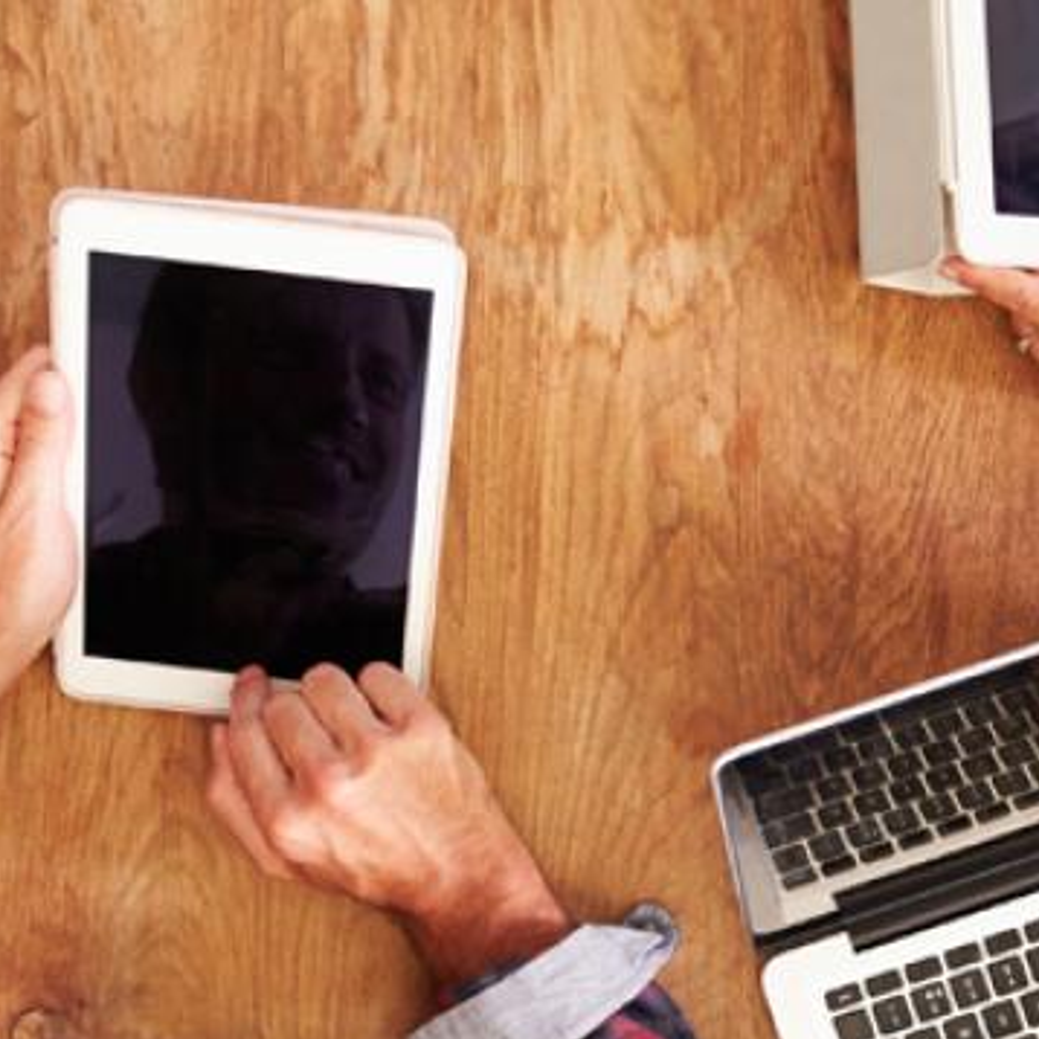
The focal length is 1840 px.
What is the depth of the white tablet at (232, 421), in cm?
95.8
